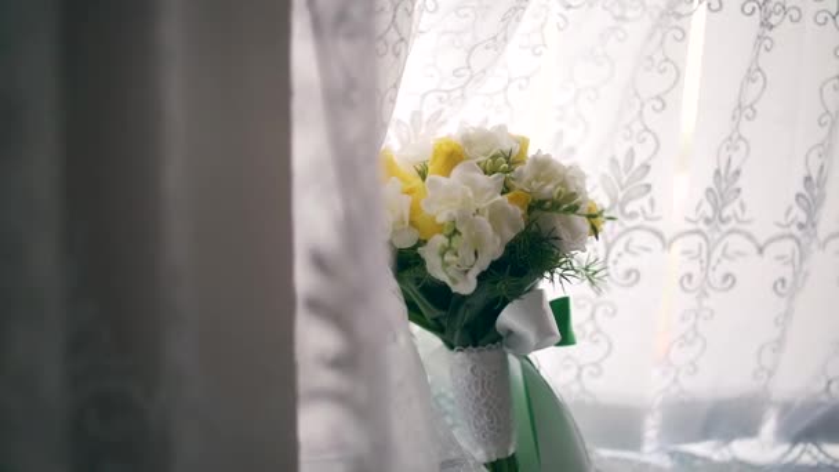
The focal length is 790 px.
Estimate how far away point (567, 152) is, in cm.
88.2
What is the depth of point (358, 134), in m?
0.551
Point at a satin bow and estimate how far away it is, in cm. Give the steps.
Pixel: (536, 323)
Endpoints: (497, 330), (570, 316)
Size in pixels = √((570 - 497)² + (330 - 316)²) = 74 px
Physical size ≈ 6.5 cm
Distance from the camera = focal length · physical size / size in pixels = 790 · 6.5 / 74 = 69.4 cm
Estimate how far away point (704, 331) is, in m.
0.916
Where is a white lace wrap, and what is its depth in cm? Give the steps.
Pixel: (485, 400)
Endpoints: (475, 348), (493, 460)
Size in pixels = √((493 - 475)² + (460 - 348)²) = 113 px
Physical size ≈ 10.4 cm
Distance from the camera = focal length · physical size / size in pixels = 790 · 10.4 / 113 = 72.7 cm
